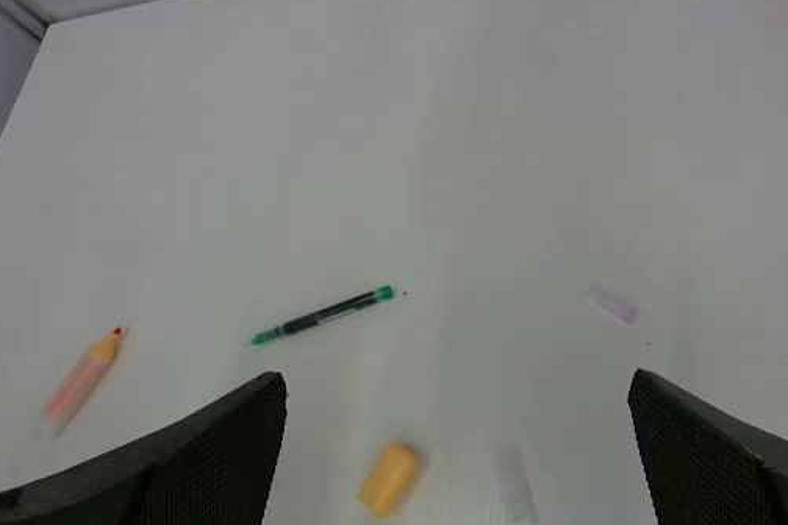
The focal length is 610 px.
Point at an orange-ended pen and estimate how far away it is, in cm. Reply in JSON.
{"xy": [91, 369], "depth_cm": 49.3}
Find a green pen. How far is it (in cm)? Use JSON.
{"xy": [382, 294], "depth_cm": 43.2}
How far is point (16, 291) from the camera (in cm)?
57.8
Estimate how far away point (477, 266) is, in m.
0.42
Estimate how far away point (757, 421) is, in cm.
32.8
